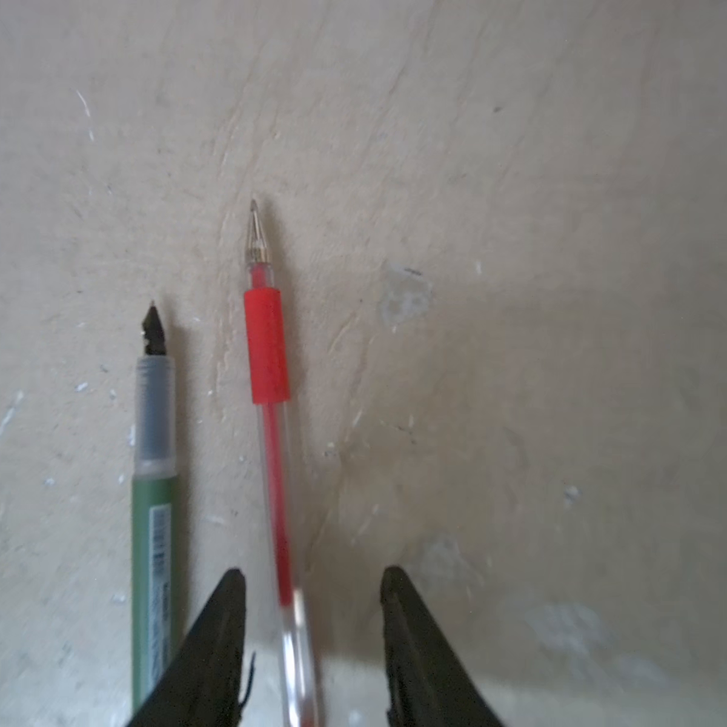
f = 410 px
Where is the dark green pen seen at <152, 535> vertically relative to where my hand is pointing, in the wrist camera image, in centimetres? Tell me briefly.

Target offset 0.4 centimetres up.

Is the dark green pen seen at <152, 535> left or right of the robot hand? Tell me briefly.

Confirmed: left.

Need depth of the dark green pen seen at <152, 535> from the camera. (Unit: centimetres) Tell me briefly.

Looks like 10.5 centimetres.

